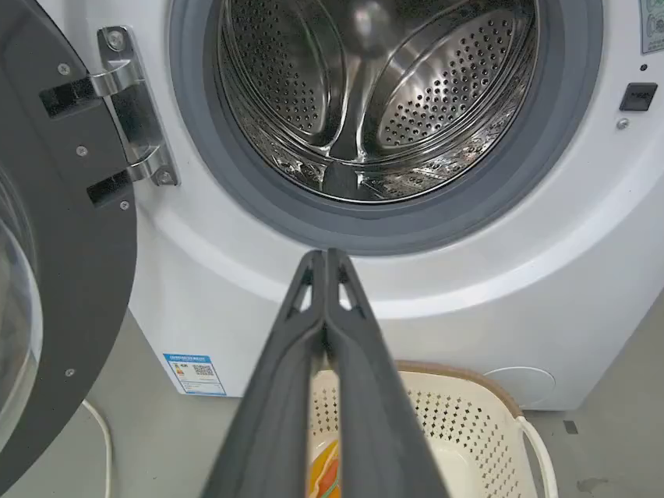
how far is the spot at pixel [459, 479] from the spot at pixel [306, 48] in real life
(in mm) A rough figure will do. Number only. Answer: 581
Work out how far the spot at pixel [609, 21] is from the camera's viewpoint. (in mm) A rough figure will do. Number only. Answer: 280
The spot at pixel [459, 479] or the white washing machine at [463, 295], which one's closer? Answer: white washing machine at [463, 295]
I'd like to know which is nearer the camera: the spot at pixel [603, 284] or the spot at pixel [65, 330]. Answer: spot at pixel [65, 330]
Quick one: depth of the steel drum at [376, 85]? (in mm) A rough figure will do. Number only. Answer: 427
